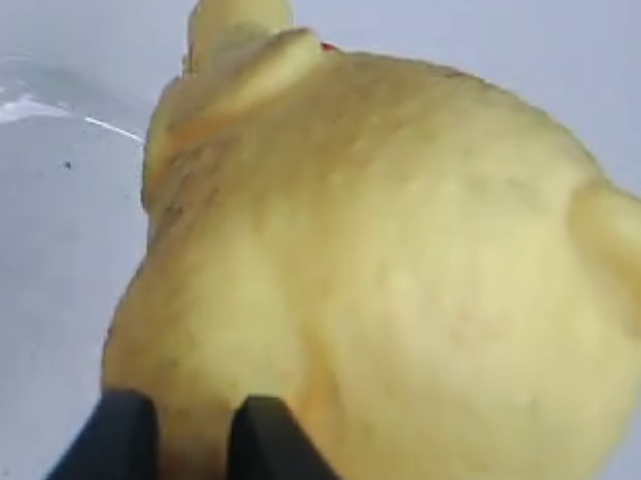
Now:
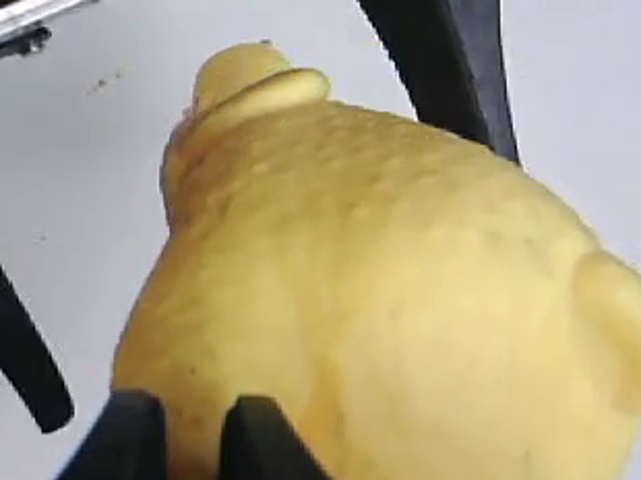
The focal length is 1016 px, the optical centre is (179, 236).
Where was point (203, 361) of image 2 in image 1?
moved
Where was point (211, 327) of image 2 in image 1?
moved
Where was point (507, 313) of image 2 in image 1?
moved
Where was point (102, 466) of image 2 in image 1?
on the gripper
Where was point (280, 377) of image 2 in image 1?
moved
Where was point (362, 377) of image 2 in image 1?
moved
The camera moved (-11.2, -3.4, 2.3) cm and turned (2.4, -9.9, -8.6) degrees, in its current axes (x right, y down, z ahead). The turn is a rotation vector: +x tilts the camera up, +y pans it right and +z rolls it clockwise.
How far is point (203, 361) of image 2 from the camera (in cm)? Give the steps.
Match in image 1: it moved, so can't triangulate
Depth ≈ 12.9 cm
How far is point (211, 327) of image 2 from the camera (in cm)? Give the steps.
Match in image 1: it moved, so can't triangulate
Depth ≈ 13.2 cm
